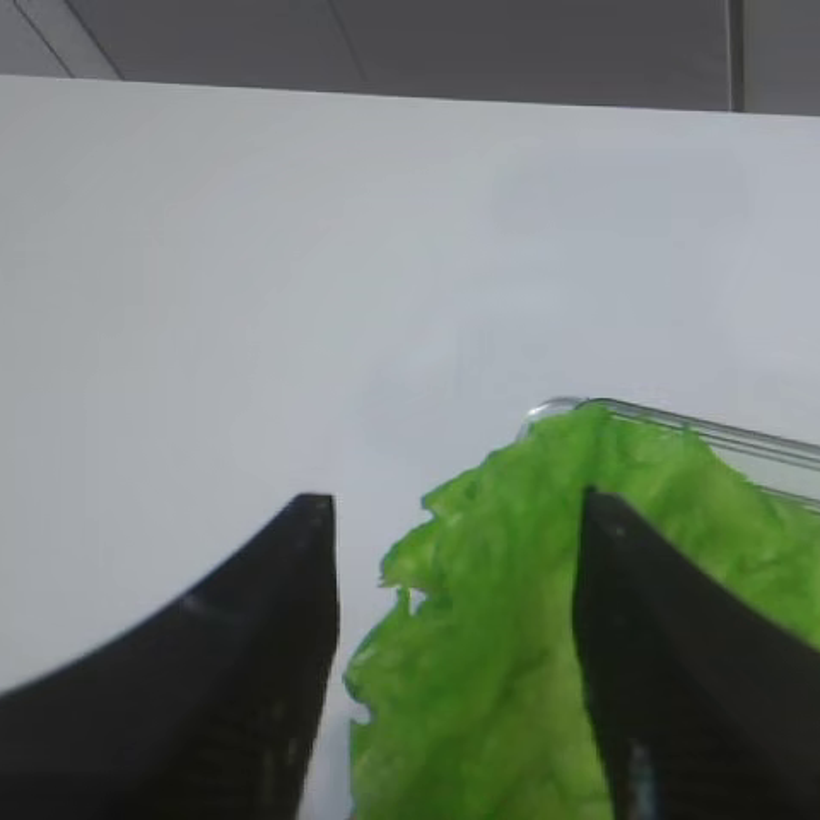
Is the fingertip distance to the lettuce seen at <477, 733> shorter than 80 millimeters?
Yes.
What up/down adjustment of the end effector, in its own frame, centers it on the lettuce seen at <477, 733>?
Down by 32 millimeters.
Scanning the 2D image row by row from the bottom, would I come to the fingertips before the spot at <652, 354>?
Yes.
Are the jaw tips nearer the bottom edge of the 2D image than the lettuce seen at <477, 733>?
No.
